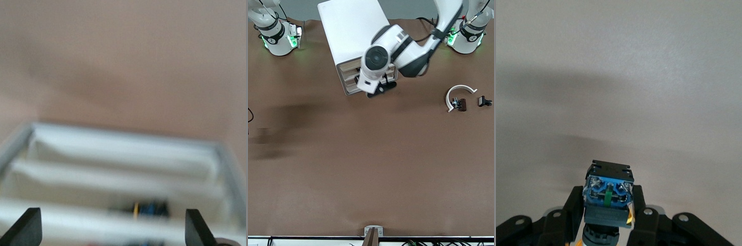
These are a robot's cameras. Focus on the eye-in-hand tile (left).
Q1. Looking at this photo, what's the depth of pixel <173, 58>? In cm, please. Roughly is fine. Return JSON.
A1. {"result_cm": 29}

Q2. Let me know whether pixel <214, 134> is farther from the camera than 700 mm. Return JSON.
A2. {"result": false}

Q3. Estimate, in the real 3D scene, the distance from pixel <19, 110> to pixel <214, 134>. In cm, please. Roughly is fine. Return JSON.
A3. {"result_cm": 28}

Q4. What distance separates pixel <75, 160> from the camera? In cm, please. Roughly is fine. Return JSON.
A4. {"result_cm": 34}

